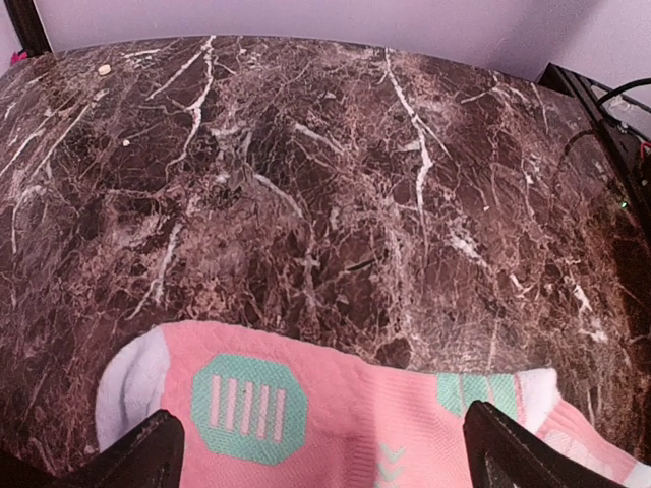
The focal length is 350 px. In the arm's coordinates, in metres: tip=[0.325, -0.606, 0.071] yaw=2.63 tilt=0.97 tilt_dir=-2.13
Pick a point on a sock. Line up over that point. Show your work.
Sock: pixel (277, 411)
Spot straight below the gripper: (317, 432)
Offset right in the picture: about -0.017 m
Offset up in the picture: about 0.009 m
Picture right, in the arm's axes = (cos(yaw), sin(yaw)) = (cos(2.63), sin(2.63)) = (-0.872, 0.490)
Picture up, in the arm's axes = (-sin(yaw), cos(yaw)) = (-0.490, -0.872)
Move = offset right * picture right + offset up * picture up = -0.017 * (-0.872, 0.490) + 0.009 * (-0.490, -0.872) = (0.010, -0.016) m
Target = tip + move = (0.325, -0.606) + (0.010, -0.016) = (0.335, -0.622) m
Distance to move = sqrt(0.010^2 + (-0.016)^2) = 0.019 m
Lined up before moving (within 0.02 m)? 0.019 < 0.02, so yes
